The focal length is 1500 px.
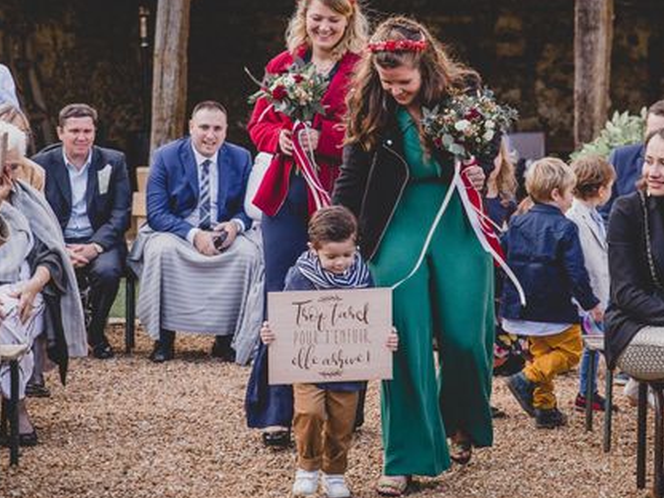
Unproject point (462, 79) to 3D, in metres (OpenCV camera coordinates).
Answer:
(0.56, -0.74, 6.47)

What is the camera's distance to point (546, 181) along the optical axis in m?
7.70

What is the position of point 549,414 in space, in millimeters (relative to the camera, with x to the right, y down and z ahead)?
(1125, 854, 7723)

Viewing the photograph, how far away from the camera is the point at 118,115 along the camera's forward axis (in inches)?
690

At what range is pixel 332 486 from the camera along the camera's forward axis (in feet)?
20.4

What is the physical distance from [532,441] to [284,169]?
185 centimetres

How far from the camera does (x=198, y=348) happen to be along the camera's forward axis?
10.3m

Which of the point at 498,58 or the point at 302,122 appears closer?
the point at 302,122

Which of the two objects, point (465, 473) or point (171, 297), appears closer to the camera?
point (465, 473)

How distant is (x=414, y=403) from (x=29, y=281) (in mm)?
2173

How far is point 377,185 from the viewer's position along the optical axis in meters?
6.20

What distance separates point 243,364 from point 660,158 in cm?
420

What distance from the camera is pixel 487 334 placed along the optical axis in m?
6.43

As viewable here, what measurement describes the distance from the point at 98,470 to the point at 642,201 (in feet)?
8.97

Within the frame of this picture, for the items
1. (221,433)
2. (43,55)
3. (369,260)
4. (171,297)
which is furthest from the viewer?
(43,55)

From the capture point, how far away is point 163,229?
1011 centimetres

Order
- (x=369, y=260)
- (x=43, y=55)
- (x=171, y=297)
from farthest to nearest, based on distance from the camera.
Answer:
(x=43, y=55)
(x=171, y=297)
(x=369, y=260)

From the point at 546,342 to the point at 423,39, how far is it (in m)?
2.22

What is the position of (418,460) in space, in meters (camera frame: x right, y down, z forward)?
(0.36, 0.88, 6.25)

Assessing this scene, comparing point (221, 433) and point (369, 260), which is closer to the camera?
point (369, 260)

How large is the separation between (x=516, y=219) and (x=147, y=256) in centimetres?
300

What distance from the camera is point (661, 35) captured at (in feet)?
53.3

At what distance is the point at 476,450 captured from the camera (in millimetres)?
7212
